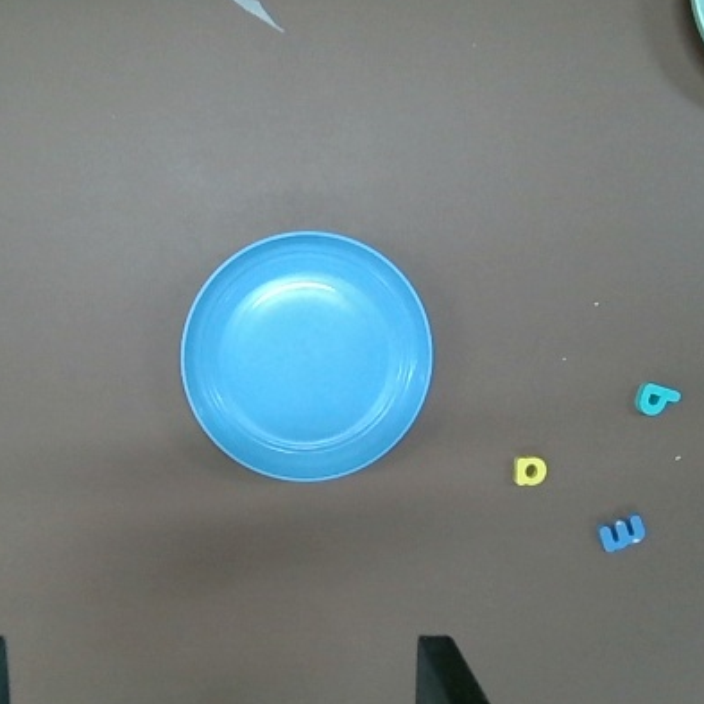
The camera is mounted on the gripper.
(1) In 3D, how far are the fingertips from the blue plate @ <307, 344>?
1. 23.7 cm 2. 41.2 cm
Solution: 2
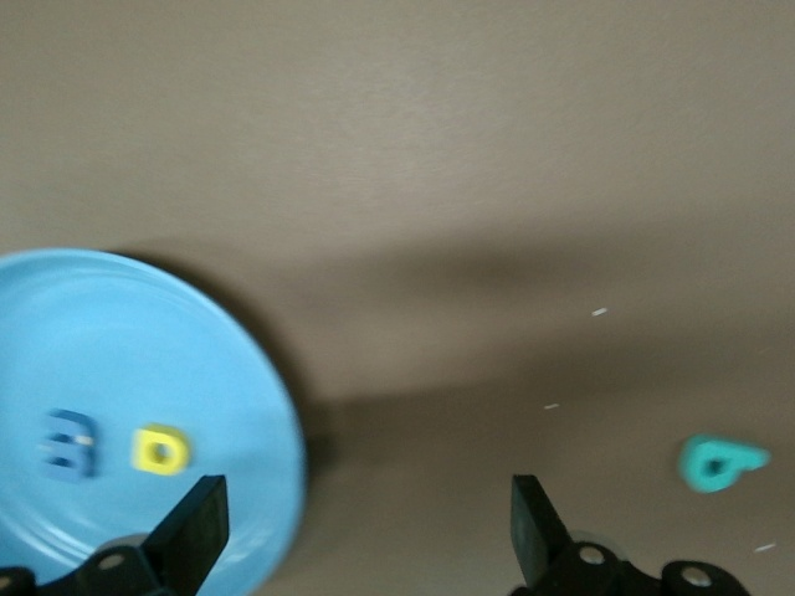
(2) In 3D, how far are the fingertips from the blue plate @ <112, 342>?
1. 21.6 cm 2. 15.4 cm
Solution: 2
